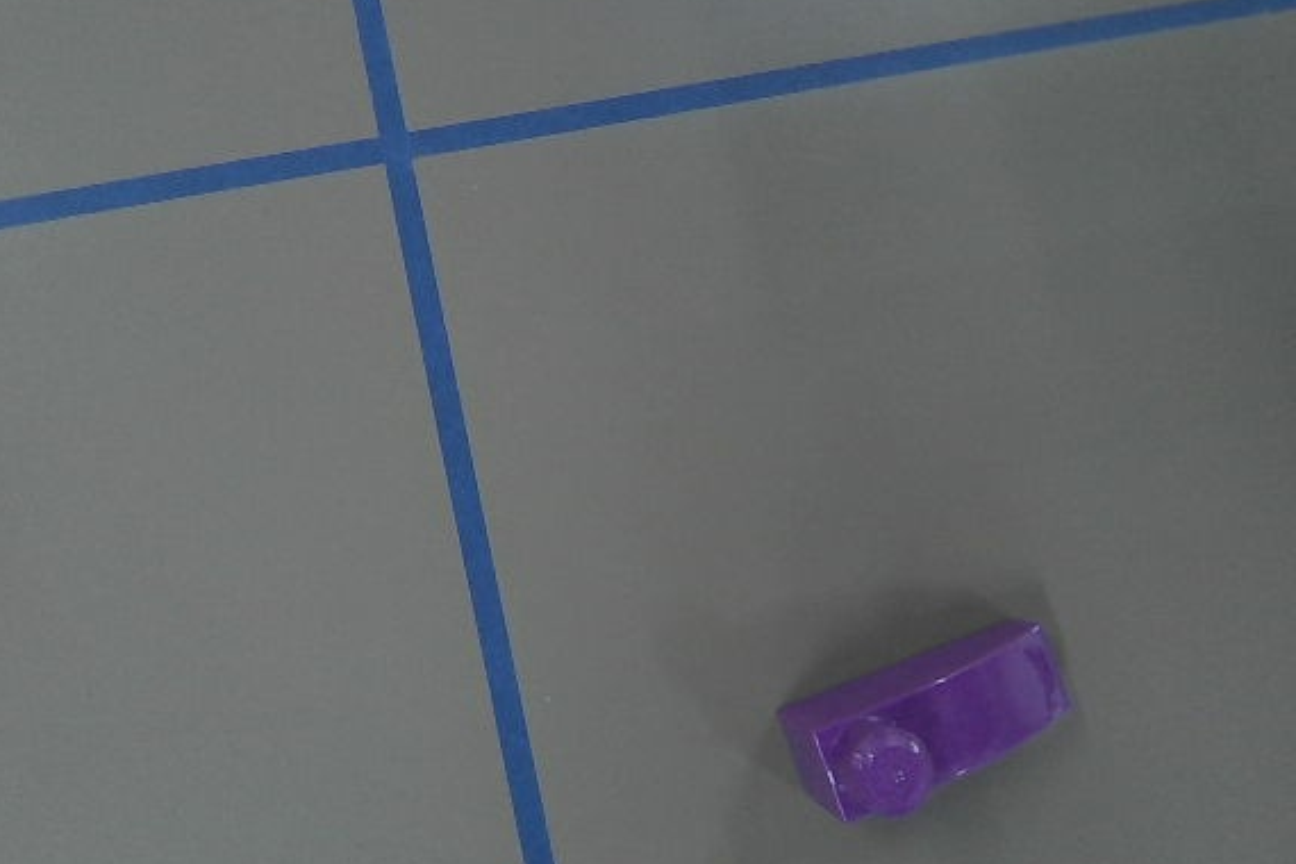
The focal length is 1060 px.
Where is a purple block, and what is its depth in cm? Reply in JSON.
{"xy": [883, 737], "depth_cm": 32.1}
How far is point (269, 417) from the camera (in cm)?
36.6
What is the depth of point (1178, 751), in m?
0.38
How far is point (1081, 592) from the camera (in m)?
0.39
